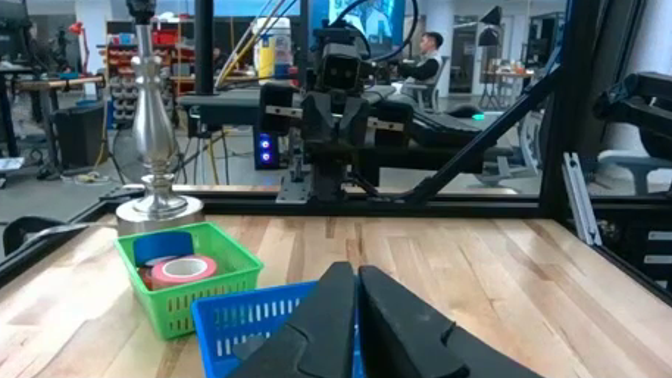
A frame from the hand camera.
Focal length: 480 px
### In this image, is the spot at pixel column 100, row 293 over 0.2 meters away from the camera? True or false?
True.

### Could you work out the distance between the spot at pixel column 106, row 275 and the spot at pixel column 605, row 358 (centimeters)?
The distance of the spot at pixel column 106, row 275 from the spot at pixel column 605, row 358 is about 47.8 centimeters.

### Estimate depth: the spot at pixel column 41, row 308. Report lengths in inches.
The distance between the lens and the spot at pixel column 41, row 308 is 17.4 inches.

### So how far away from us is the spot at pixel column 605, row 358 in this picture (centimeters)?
In camera coordinates, the spot at pixel column 605, row 358 has a depth of 37.7 centimeters.

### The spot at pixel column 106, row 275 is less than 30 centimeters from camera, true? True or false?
False.

